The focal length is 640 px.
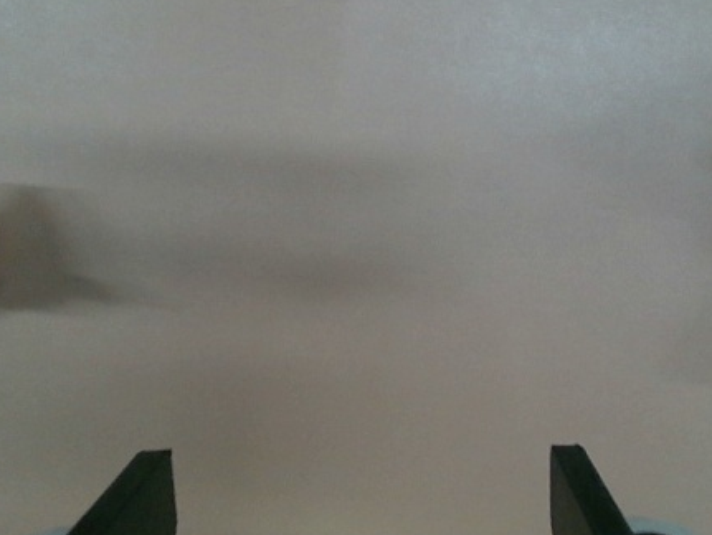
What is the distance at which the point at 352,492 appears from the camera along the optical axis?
639 millimetres

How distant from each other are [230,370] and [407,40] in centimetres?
34.3

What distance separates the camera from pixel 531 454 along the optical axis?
1.980ft

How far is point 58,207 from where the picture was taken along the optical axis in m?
0.602

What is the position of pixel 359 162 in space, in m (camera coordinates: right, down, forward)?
(0.003, -0.092, 0.553)

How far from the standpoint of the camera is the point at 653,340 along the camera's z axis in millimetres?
559

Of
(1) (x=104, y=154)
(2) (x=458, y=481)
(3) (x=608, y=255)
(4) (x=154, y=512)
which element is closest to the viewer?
(4) (x=154, y=512)

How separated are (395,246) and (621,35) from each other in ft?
0.853

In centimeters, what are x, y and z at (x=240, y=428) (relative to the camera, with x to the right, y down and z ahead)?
(-11.0, 15.4, 63.7)

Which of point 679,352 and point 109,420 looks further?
point 109,420

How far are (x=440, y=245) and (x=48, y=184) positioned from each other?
0.360m

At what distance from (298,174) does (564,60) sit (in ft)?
0.807

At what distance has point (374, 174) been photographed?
55.4 cm

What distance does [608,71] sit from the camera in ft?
1.654

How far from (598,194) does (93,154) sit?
44.8 cm

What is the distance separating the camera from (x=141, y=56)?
21.87 inches

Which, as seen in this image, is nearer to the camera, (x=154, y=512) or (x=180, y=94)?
(x=154, y=512)

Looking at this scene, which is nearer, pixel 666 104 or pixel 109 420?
pixel 666 104

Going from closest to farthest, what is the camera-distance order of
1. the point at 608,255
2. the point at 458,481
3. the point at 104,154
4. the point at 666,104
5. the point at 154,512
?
the point at 154,512, the point at 666,104, the point at 608,255, the point at 104,154, the point at 458,481

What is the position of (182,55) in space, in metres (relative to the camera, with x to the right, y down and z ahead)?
(-0.149, -0.183, 0.550)

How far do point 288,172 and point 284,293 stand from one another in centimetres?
11.1

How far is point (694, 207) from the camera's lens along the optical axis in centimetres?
52.3

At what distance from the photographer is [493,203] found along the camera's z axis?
1.793 feet
